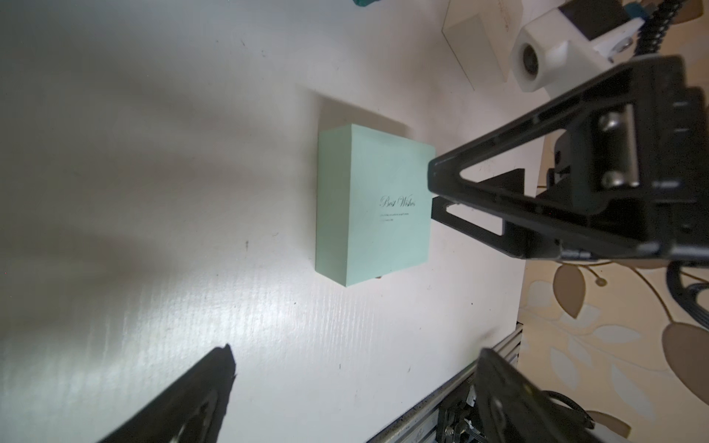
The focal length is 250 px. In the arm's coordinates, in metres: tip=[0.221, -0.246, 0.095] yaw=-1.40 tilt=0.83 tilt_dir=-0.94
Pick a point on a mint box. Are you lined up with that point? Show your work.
Mint box: pixel (372, 233)
Spot straight below the gripper: (260, 293)
Error right in the image: about 0.064 m
Error up in the image: about 0.032 m
Image right, in the arm's axes = (cos(yaw), sin(yaw)) = (cos(-1.40), sin(-1.40)) = (0.170, -0.985)
Image up, in the arm's axes = (-sin(yaw), cos(yaw)) = (0.985, 0.170)
Move = error right * image right + error up * image up = 0.064 * (0.170, -0.985) + 0.032 * (0.985, 0.170) = (0.042, -0.058) m
New position = tip + move = (0.221, -0.246) + (0.042, -0.058) = (0.263, -0.304) m
Distance to move = sqrt(0.042^2 + (-0.058)^2) = 0.072 m
Lined up (within 0.02 m)? 0.072 >= 0.02, so no
